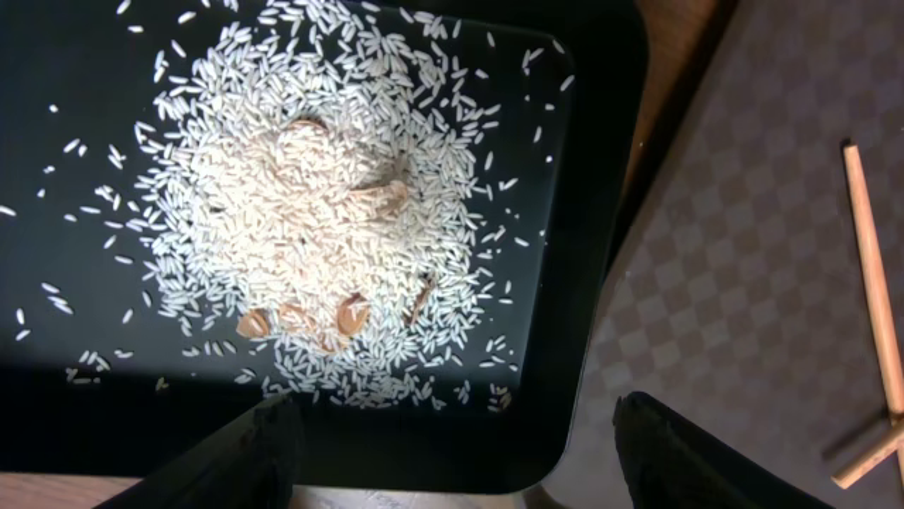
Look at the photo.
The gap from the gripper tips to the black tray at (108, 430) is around 16.4 cm.
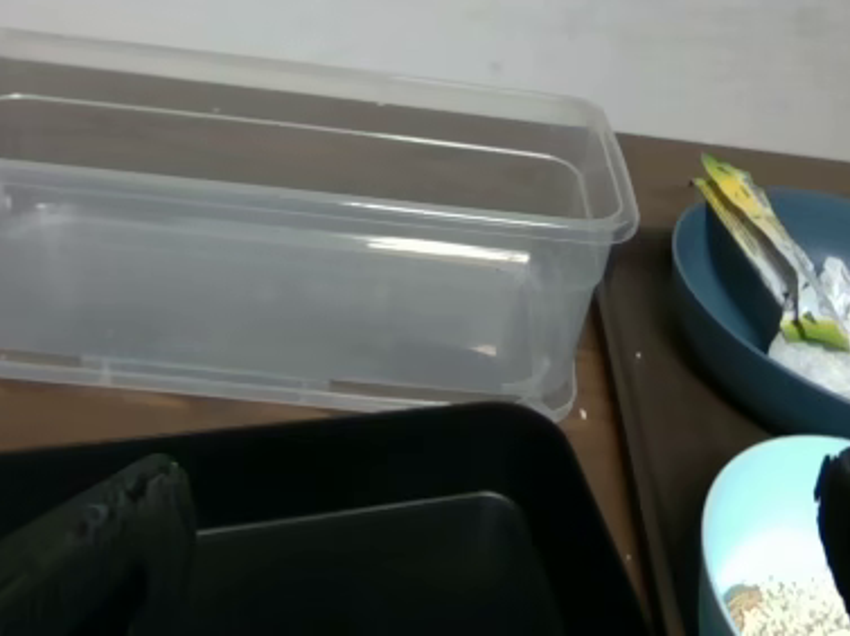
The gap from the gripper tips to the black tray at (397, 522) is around 19.4 cm.
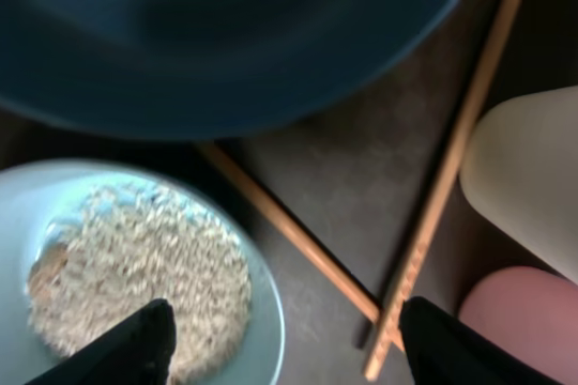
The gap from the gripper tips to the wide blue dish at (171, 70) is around 9.1 cm.
